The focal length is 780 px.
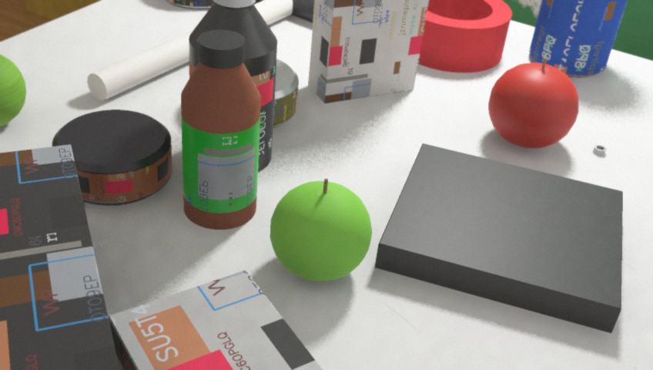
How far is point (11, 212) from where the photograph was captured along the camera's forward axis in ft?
1.456

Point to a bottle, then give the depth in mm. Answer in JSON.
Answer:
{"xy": [220, 135], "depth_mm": 506}

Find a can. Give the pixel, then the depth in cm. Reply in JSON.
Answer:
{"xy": [118, 155], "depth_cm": 55.4}

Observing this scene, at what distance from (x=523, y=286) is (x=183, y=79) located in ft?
1.249

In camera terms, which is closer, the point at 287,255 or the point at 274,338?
the point at 274,338

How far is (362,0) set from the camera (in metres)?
0.666

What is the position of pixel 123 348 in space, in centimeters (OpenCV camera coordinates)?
(-11.1, 9.0, 42.8)

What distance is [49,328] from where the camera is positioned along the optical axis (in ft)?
1.229

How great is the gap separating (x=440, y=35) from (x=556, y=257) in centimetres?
31.6

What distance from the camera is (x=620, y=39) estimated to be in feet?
3.445

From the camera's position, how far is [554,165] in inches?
25.94

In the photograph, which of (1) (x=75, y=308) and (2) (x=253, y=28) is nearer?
(1) (x=75, y=308)

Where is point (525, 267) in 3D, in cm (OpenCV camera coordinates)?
(13.0, 5.4, 51.1)

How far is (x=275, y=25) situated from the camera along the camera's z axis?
0.843 m

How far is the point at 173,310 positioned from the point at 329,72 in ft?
1.022

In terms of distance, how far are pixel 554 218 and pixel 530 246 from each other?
0.041 meters

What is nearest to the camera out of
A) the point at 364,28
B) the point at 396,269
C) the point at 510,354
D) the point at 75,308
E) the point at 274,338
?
the point at 75,308

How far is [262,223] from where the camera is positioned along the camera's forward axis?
22.10 inches

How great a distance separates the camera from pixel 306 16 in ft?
2.773

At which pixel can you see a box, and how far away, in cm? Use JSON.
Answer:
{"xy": [509, 236], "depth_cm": 53.7}
